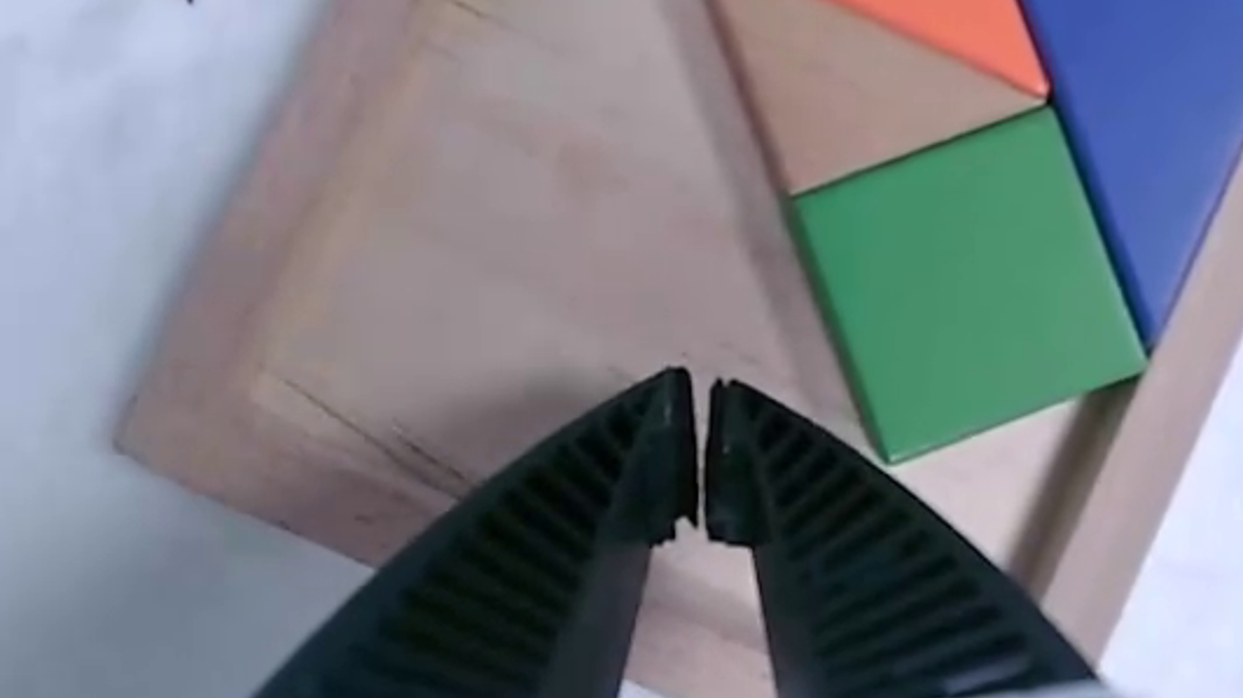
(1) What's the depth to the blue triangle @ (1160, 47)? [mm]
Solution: 132 mm
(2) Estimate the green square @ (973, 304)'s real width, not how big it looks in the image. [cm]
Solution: 3.5 cm
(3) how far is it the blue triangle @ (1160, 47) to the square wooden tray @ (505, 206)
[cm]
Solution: 8.5 cm
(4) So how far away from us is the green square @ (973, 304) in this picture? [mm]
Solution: 129 mm
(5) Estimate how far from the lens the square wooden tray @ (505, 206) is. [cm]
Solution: 13.7 cm
